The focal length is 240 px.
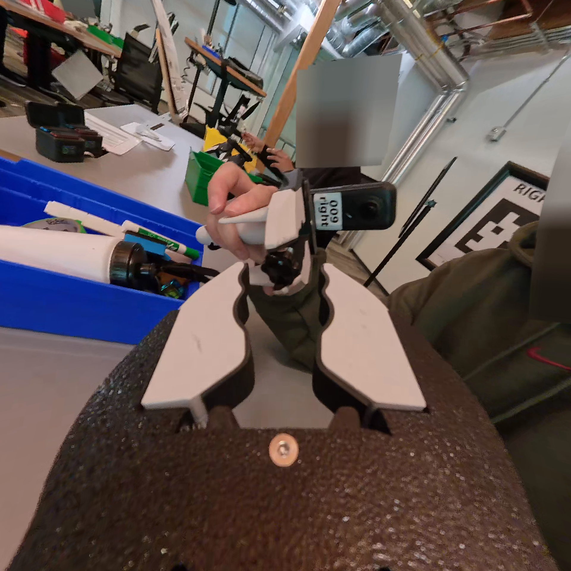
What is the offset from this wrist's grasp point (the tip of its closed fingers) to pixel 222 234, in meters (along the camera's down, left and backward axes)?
(-0.037, 0.057, -0.079)

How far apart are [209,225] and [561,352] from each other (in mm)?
387

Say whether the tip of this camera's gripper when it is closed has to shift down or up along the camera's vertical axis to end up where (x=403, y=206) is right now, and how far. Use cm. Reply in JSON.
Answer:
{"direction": "up", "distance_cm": 113.9}

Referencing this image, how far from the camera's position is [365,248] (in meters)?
3.872

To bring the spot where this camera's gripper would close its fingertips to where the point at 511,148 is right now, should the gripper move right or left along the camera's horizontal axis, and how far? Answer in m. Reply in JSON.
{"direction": "right", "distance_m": 2.301}

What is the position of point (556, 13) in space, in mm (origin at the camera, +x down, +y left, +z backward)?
(-2616, -2605, -2302)

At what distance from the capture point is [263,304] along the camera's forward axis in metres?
0.366

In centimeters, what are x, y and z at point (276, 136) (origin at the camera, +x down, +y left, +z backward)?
(-218.8, 13.8, -352.2)

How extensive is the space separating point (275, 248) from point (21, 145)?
2.289 ft

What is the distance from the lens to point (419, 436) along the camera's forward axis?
5.5 centimetres

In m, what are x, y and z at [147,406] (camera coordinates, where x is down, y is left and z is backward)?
(0.031, 0.035, -0.060)

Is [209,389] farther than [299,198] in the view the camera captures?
No

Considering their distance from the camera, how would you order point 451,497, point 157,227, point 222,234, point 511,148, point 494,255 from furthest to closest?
point 511,148
point 157,227
point 494,255
point 222,234
point 451,497

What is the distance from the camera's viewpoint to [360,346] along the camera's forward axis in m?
0.077

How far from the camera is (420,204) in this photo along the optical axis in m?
0.955

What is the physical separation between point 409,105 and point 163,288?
4.374 meters

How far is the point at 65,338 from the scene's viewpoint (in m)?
0.276

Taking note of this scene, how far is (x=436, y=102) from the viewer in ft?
10.497

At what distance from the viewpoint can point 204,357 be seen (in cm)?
7.3

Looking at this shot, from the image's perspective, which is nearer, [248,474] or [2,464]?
[248,474]

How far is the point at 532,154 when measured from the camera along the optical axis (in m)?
2.265

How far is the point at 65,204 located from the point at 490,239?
35.33 inches

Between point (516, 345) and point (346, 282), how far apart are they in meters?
0.302

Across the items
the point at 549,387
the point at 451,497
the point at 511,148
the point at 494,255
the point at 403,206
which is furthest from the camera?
the point at 403,206

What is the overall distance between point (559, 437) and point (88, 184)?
25.18 inches

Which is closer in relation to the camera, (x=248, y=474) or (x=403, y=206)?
(x=248, y=474)

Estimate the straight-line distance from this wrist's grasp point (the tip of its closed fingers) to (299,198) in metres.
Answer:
0.073
